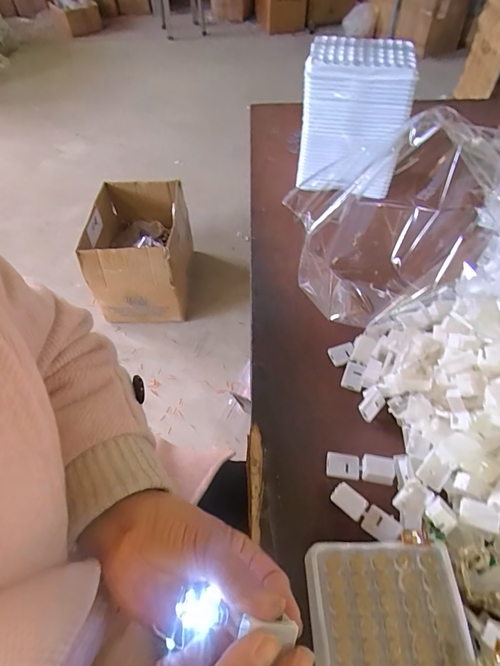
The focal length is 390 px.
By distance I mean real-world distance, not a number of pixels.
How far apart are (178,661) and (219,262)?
149.6 centimetres

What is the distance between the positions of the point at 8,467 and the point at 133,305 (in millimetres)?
1118

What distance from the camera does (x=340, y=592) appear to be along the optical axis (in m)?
0.259

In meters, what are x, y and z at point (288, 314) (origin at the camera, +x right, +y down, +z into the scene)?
(0.043, -0.020, 0.443)

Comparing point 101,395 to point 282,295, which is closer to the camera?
point 101,395

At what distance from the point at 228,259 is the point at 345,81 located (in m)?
1.236

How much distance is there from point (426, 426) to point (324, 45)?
0.462 metres

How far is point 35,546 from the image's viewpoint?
0.676 feet

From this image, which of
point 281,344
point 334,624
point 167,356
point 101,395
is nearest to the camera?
point 334,624

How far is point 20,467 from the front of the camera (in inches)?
8.01

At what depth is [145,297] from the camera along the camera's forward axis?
4.067 ft

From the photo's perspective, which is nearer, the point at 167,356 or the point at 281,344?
the point at 281,344

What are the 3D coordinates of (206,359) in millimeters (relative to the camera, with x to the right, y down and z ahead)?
(-140, 85, 1268)

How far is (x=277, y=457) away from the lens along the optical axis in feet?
1.143

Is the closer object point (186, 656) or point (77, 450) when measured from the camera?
point (186, 656)

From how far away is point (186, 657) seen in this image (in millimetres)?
189

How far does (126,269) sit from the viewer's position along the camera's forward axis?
117.0 cm

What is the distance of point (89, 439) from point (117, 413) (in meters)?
0.031

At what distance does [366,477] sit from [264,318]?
197mm

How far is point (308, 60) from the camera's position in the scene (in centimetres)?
46.1

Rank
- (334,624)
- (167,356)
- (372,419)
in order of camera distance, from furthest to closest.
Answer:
(167,356)
(372,419)
(334,624)

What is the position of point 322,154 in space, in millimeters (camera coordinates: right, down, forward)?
(99, -244, 538)

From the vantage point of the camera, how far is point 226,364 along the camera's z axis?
4.112ft
